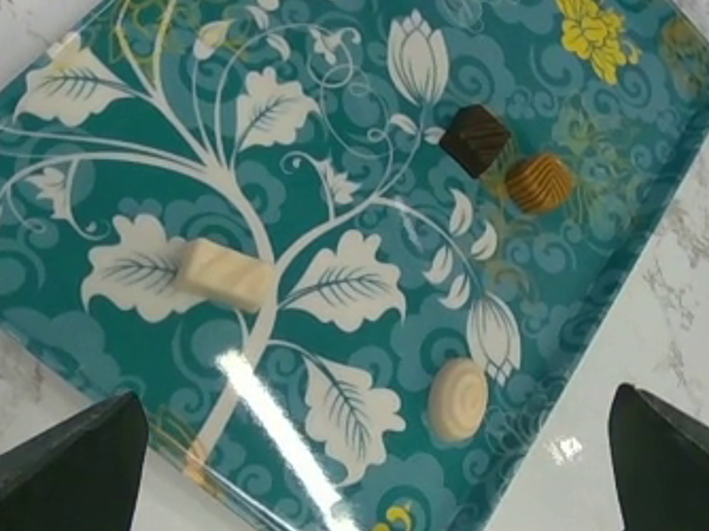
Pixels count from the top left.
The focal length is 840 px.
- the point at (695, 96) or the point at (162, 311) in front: The point at (162, 311)
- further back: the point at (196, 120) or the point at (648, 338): The point at (648, 338)
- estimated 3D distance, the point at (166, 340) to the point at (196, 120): 9.5cm
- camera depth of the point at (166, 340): 33.4cm
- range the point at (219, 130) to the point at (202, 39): 4.2cm
